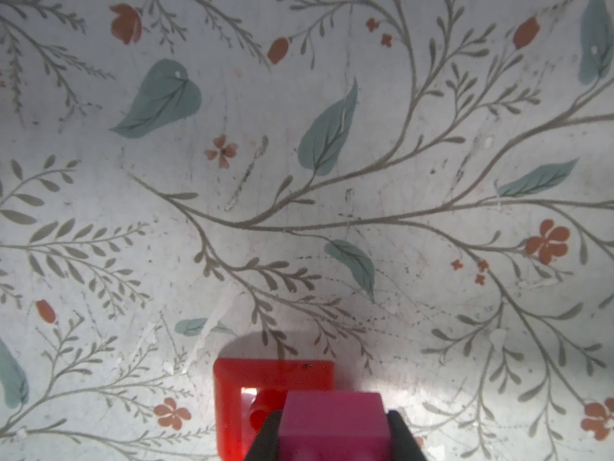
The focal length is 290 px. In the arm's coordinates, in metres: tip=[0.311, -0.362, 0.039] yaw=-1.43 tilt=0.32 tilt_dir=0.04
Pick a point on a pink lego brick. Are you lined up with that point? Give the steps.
Pink lego brick: pixel (334, 450)
Where the gripper would land: (331, 423)
Error right in the image ≈ 0.001 m
Error up in the image ≈ 0.006 m (measured parallel to the ground, though from here the point appears below the landing spot)
Image right, in the arm's axes = (cos(yaw), sin(yaw)) = (cos(-1.43), sin(-1.43)) = (0.140, -0.990)
Image up, in the arm's axes = (-sin(yaw), cos(yaw)) = (0.990, 0.140)
Move = error right × image right + error up × image up = 0.001 × (0.140, -0.990) + 0.006 × (0.990, 0.140) = (0.006, 0.000) m
New position = tip + move = (0.311, -0.362) + (0.006, 0.000) = (0.317, -0.362) m
Length of the move = √(0.006² + 0.000²) = 0.006 m
Lined up (within 0.02 m)? 0.006 < 0.02, so yes
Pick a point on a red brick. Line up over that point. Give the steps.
Red brick: pixel (239, 406)
Where the gripper would land: (331, 423)
Error right in the image ≈ -0.034 m
Error up in the image ≈ -0.003 m
Image right, in the arm's axes = (cos(yaw), sin(yaw)) = (cos(-1.43), sin(-1.43)) = (0.140, -0.990)
Image up, in the arm's axes = (-sin(yaw), cos(yaw)) = (0.990, 0.140)
Move = error right × image right + error up × image up = -0.034 × (0.140, -0.990) + (-0.003) × (0.990, 0.140) = (-0.008, 0.033) m
New position = tip + move = (0.311, -0.362) + (-0.008, 0.033) = (0.303, -0.329) m
Length of the move = √((-0.008)² + 0.033²) = 0.034 m
Lined up already (within 0.02 m)? 0.034 ≥ 0.02, so no
